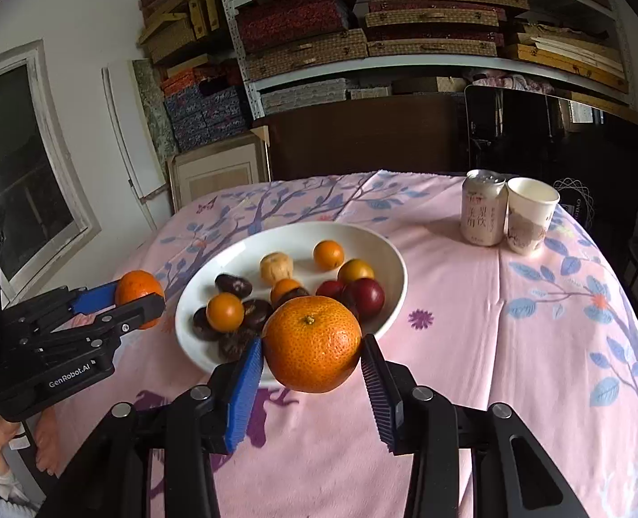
1. In this picture, how far from the camera is the pink printed cloth at [491, 325] (cm)? No need to be exact. Format: JSON
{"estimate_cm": 23}
2. Of the two, the pink drink can at [484, 208] and the spot at pixel [114, 126], which one is farther back? Format: JSON
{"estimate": "spot at pixel [114, 126]"}
3. What's the z-distance of the paper cup at [531, 219] from the camera (cm)? No need to be exact. Format: JSON
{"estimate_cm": 26}
4. Along the camera's viewing axis, how much farther is the spot at pixel [216, 227] than the spot at pixel [174, 343] (cm)? No need to be exact. Format: JSON
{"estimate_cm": 24}
5. Report the depth value at the spot at pixel [427, 64]. Report lengths in cm. No need to be exact. Format: JSON
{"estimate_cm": 83}
6. Could you figure out which of the spot at pixel [332, 367] and the spot at pixel [386, 115] is farther away? Format: JSON
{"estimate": "spot at pixel [386, 115]"}
7. I want to know how far the spot at pixel [358, 345] is from the camera. Report lengths in cm. No need to be exact. Format: JSON
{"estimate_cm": 12}
8. how far between the pink printed cloth at [491, 325] and the spot at pixel [216, 227]
Report lengths in cm. No need to be exact. Format: JSON
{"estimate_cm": 50}
